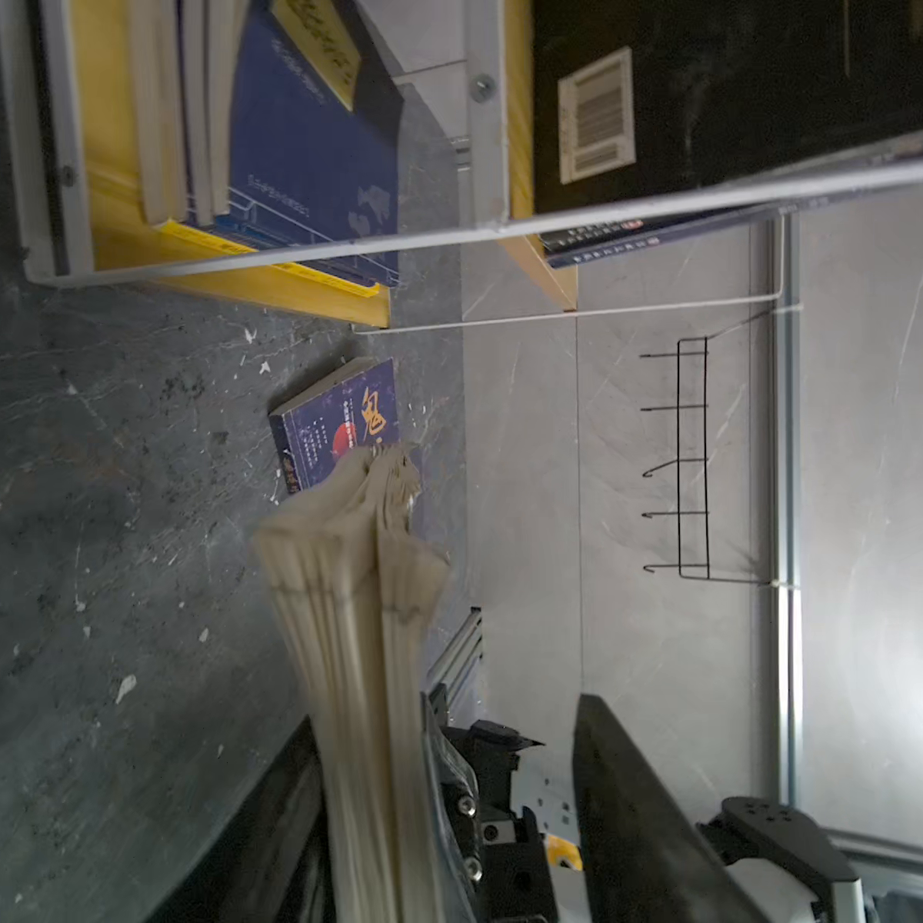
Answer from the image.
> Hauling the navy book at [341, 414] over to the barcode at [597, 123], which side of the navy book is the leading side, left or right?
right
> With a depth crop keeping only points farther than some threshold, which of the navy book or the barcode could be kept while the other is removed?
the navy book
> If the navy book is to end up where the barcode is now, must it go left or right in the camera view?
right
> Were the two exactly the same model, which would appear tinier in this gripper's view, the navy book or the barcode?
the navy book
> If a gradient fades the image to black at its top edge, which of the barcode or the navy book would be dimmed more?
the barcode
